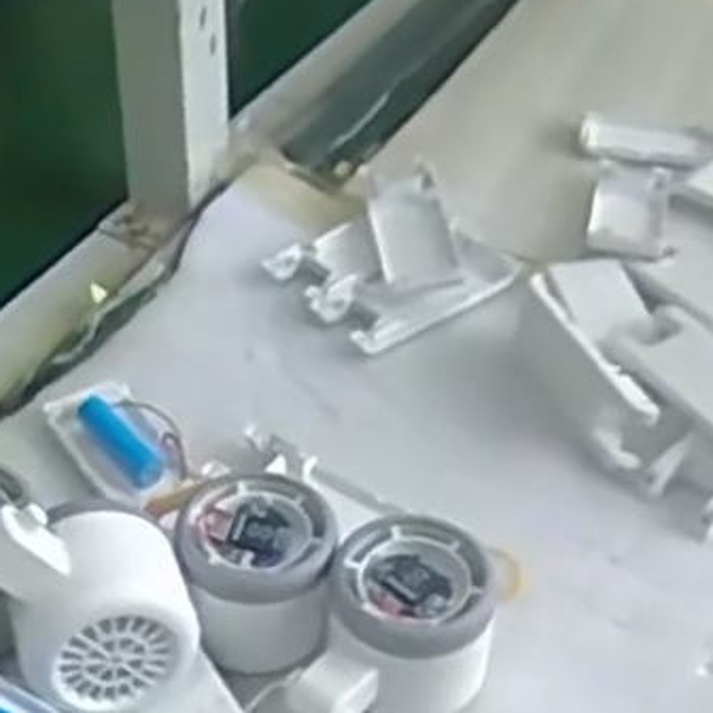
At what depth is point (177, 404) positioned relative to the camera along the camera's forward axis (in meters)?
0.609

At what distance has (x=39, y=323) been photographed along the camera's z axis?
650mm

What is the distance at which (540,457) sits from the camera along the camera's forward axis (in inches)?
23.49

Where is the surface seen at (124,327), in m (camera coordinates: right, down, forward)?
(-0.108, -0.013, 0.645)

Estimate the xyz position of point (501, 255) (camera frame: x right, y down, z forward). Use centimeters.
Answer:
(7.3, -5.1, 70.2)

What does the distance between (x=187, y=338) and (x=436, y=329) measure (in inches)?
4.60

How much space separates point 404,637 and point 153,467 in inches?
6.00

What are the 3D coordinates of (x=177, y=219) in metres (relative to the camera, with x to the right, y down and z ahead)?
(-0.096, -0.073, 0.742)

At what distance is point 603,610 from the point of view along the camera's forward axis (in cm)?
53.5

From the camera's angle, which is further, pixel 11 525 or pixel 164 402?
pixel 164 402

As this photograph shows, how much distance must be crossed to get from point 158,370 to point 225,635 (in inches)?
6.88

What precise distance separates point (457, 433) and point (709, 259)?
174mm

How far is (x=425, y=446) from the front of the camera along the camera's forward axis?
2.001 feet

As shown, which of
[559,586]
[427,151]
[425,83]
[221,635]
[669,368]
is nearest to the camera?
[221,635]

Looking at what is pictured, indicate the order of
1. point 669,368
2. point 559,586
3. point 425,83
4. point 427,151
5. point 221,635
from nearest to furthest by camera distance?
point 221,635 → point 559,586 → point 669,368 → point 427,151 → point 425,83

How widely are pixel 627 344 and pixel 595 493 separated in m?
0.076

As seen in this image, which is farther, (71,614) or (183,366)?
(183,366)

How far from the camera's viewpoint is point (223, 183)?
74.2cm

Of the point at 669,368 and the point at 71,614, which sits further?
the point at 669,368

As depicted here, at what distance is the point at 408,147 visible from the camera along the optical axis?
2.418 ft

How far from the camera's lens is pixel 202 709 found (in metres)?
0.457

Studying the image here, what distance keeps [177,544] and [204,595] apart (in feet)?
0.067

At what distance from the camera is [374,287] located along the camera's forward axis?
66.7cm
